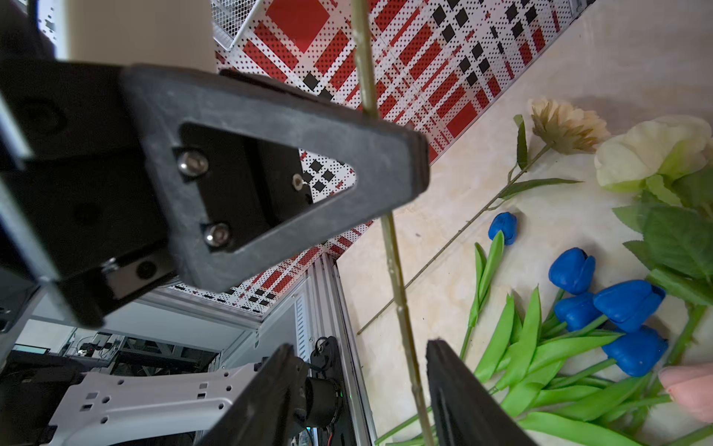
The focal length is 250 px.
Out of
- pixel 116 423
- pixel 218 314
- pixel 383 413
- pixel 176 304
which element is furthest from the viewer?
pixel 218 314

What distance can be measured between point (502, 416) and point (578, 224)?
0.334 m

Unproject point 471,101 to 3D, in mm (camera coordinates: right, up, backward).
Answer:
(244, 239, -542)

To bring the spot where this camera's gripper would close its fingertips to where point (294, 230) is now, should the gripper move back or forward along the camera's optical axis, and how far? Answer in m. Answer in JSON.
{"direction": "back", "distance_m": 0.023}

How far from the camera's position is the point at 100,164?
0.228ft

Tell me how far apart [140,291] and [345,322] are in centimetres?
44.7

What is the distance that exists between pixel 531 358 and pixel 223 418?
28.9 cm

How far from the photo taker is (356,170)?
6.1cm

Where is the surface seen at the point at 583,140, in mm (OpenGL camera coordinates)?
(275, 89, -305)

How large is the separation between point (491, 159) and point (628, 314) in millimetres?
281

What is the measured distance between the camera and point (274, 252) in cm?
7.6

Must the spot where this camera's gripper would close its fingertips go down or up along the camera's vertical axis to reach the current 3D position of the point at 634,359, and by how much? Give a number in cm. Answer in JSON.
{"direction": "down", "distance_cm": 5.9}

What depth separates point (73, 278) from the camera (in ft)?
0.229

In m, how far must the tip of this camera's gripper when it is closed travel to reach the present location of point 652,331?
0.277

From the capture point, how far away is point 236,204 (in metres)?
0.083

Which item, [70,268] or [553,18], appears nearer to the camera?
[70,268]

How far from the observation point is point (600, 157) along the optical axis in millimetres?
284

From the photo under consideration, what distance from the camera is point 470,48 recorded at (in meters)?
0.481

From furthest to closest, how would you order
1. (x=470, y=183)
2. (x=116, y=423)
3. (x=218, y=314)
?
(x=218, y=314)
(x=470, y=183)
(x=116, y=423)

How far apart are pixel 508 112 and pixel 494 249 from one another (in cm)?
26.7

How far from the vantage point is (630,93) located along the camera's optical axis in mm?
325

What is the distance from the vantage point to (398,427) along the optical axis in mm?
330

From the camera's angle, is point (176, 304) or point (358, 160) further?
point (176, 304)

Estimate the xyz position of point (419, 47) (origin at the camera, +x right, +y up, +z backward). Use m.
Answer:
(0.111, 0.292, -0.456)

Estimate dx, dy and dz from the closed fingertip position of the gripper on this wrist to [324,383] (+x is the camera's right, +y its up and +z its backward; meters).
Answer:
(-0.057, -0.198, -0.310)
